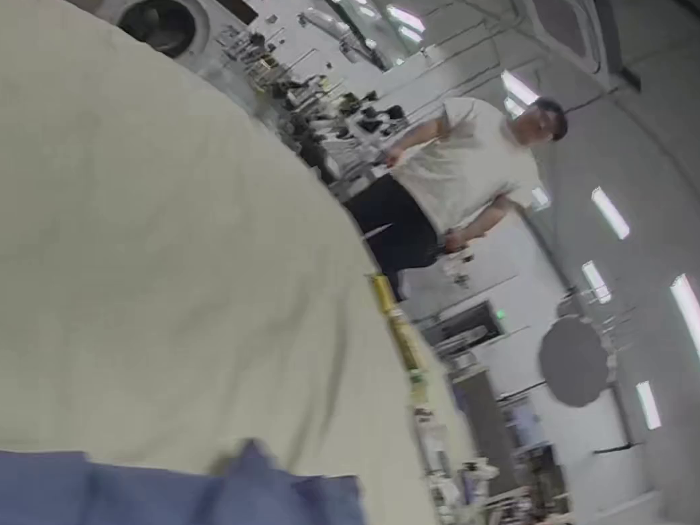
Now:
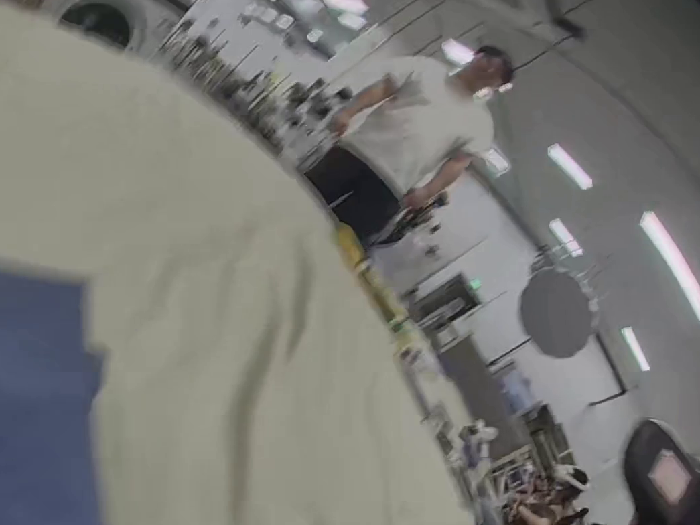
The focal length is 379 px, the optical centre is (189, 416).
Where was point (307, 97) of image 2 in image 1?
[358, 109]
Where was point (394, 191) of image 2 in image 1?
[434, 228]
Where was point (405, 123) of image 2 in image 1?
[454, 164]
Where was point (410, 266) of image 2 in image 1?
[439, 290]
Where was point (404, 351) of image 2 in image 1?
[418, 409]
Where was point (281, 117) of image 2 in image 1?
[329, 125]
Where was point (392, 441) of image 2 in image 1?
[390, 509]
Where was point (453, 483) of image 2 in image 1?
out of view
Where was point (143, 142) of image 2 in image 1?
[216, 221]
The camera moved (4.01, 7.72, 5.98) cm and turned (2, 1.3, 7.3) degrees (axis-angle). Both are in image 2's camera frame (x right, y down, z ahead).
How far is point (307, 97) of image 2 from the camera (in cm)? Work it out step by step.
In image 1: (358, 109)
Lens distortion: too large to triangulate
Depth by eye ≈ 389.6 cm
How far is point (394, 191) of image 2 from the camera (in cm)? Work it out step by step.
In image 1: (434, 228)
Lens distortion: too large to triangulate
Depth by eye ≈ 135.5 cm
